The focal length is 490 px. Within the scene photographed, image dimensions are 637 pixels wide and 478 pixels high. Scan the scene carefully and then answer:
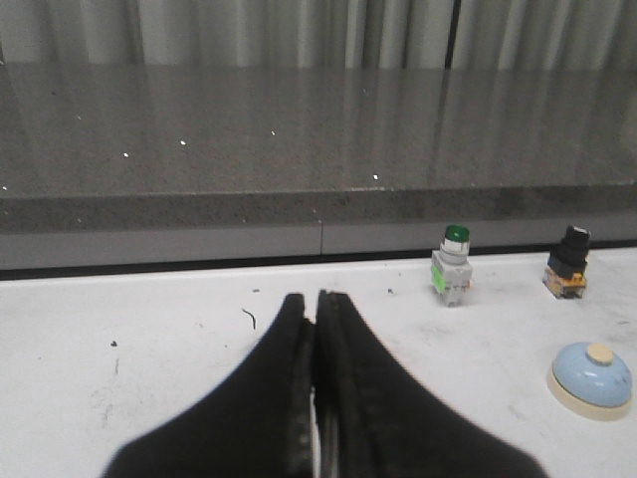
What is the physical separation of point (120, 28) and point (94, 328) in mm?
754

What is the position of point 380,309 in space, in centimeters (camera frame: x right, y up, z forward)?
(6.3, -9.5, 50.5)

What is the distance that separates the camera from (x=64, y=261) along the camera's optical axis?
0.532 metres

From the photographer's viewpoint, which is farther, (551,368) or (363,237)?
(363,237)

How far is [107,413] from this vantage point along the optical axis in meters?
0.376

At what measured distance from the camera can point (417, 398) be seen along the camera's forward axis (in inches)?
2.92

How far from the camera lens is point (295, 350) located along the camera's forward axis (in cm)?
9.3

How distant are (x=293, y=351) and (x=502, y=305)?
47.6 centimetres

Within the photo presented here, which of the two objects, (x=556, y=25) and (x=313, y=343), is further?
(x=556, y=25)

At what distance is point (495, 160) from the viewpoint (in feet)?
2.056

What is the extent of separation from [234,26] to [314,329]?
1.000 metres

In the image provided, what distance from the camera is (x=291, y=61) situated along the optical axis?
3.517 feet

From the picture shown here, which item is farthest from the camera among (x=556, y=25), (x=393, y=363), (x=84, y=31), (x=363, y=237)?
(x=556, y=25)

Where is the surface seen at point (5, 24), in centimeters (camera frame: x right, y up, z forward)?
(-60.9, 37.3, 95.1)

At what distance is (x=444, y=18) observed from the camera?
1.066 m

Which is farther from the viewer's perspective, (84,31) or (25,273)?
(84,31)

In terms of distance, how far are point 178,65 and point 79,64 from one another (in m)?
0.197

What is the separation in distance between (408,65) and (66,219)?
854 mm

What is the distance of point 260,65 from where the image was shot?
1.069 meters

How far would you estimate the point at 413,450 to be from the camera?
0.199 feet

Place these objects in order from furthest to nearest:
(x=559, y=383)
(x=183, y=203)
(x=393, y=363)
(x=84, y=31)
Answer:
1. (x=84, y=31)
2. (x=183, y=203)
3. (x=559, y=383)
4. (x=393, y=363)

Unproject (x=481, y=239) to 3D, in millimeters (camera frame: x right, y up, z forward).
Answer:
(199, -28, 602)

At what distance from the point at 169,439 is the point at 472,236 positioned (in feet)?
1.892
